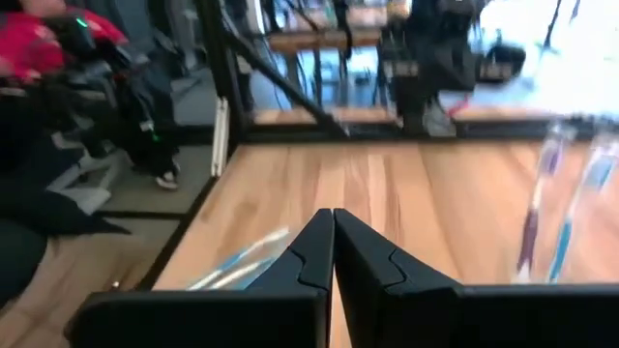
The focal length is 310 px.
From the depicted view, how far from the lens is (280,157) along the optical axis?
2.032ft

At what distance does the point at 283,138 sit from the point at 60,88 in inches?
15.28

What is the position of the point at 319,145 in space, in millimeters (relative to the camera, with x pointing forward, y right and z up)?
(642, 24, 52)

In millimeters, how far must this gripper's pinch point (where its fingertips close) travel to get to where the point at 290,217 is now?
371

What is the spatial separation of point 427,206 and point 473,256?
102 mm

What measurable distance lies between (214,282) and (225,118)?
1.110ft

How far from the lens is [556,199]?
455 millimetres

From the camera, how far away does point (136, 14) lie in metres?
2.998

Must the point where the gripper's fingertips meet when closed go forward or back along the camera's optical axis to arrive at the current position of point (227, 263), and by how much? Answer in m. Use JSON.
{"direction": "forward", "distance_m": 0.300}

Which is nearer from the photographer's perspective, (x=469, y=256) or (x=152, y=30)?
(x=469, y=256)

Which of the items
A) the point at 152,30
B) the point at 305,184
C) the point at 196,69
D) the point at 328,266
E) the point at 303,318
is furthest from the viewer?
the point at 196,69

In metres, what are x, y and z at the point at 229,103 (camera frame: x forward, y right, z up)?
(0.622, -0.154, 0.132)

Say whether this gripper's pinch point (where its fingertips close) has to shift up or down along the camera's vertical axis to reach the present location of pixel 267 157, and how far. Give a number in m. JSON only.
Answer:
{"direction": "up", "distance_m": 0.046}

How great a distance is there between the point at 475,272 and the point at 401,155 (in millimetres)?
267

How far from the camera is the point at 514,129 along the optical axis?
1.959ft

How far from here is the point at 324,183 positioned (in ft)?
1.768

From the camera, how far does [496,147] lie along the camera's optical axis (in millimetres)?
581

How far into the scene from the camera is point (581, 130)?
22.39 inches

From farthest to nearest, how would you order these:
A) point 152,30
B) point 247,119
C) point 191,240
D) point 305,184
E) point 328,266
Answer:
point 152,30 → point 247,119 → point 305,184 → point 191,240 → point 328,266

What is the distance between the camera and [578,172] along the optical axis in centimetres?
50.0

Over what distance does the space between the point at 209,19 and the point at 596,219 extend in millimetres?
655

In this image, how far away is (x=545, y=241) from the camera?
39.7cm

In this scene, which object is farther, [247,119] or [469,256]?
[247,119]

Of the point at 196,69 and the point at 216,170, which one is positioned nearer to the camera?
the point at 216,170

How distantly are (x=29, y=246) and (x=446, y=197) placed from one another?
77.1 cm

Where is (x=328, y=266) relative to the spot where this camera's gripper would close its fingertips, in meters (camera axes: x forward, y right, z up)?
(-0.043, -0.006, -0.002)

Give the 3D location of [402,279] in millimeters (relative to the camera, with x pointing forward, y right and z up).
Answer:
(61, 19, -21)
